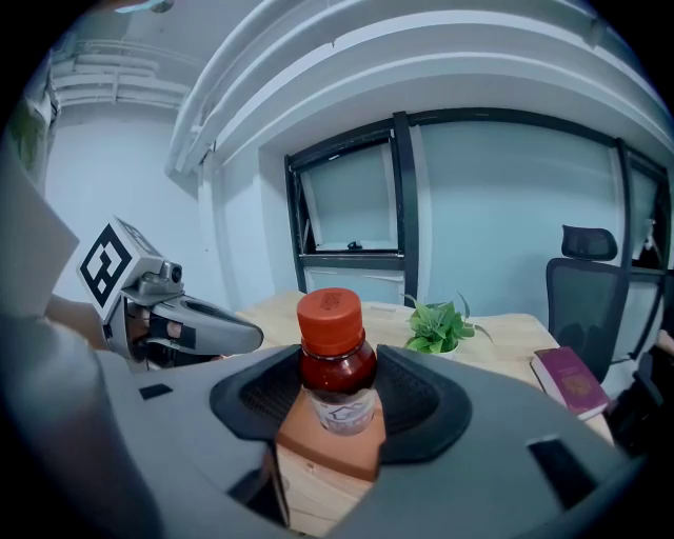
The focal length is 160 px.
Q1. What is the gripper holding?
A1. It is holding a small bottle with a red-orange cap.

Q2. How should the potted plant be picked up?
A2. Gently by the pot, avoiding the leaves.

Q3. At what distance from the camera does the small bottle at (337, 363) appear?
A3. 73 mm.

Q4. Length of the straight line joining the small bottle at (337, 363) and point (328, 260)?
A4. 1156 mm.

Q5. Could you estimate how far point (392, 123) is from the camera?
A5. 725 mm.

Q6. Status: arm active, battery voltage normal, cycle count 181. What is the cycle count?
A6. 181

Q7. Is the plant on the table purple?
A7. No, it's green.

